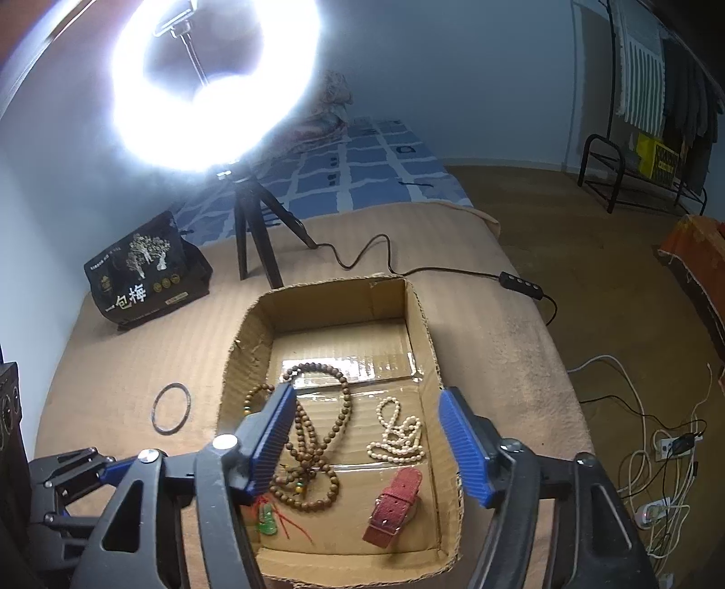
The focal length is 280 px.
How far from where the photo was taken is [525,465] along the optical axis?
0.062 m

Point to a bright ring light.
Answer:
[213, 82]

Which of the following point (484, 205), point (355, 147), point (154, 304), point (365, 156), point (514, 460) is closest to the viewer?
point (514, 460)

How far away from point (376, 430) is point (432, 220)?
0.363m

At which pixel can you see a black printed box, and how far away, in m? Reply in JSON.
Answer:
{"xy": [145, 277], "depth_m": 0.353}

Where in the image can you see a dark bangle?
(171, 408)

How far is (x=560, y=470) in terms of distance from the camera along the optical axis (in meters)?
0.061

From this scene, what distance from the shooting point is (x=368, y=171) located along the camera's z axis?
680 mm

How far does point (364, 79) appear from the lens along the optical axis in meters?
1.054

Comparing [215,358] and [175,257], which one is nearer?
[215,358]

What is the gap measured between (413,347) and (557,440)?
0.180 m

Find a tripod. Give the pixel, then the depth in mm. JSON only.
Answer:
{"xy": [258, 236], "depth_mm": 322}

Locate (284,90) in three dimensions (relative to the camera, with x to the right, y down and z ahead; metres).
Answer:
(-0.075, -0.210, 0.190)

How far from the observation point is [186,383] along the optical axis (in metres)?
0.300

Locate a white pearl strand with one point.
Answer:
[399, 435]

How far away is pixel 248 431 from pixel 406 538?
0.593ft

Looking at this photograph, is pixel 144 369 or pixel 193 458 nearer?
pixel 193 458

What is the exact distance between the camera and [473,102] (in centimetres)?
113.6

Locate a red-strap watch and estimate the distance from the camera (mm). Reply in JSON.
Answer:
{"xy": [392, 508], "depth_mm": 143}

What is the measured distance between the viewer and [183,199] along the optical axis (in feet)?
2.856

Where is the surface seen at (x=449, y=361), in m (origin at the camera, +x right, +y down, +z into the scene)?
(0.088, 0.049, 0.279)

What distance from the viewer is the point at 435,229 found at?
1.431 feet

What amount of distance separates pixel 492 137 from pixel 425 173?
1.146 metres
